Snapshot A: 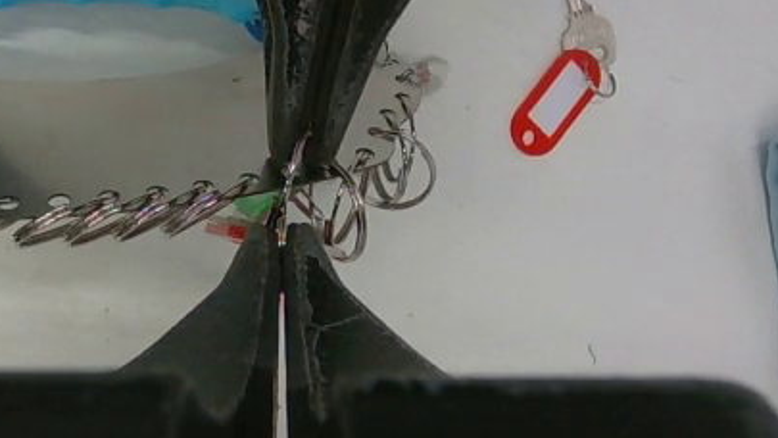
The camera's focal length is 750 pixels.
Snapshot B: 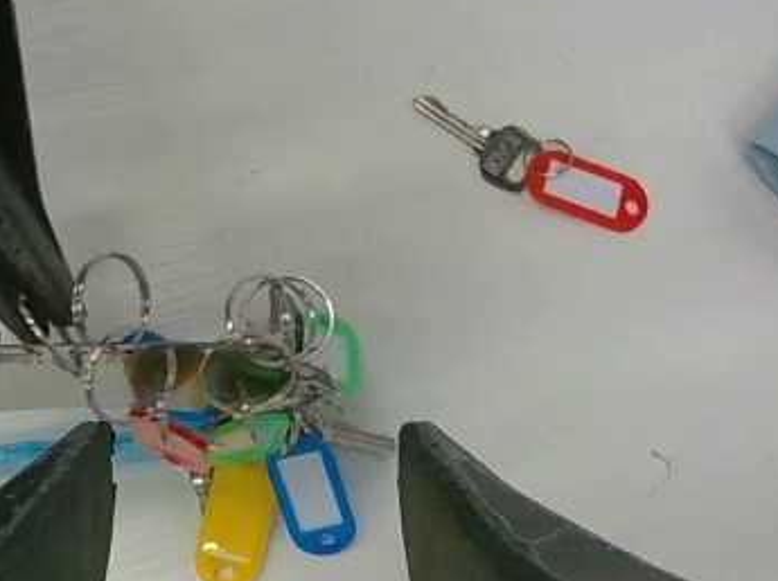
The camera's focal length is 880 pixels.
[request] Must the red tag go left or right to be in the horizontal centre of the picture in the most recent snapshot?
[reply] Left.
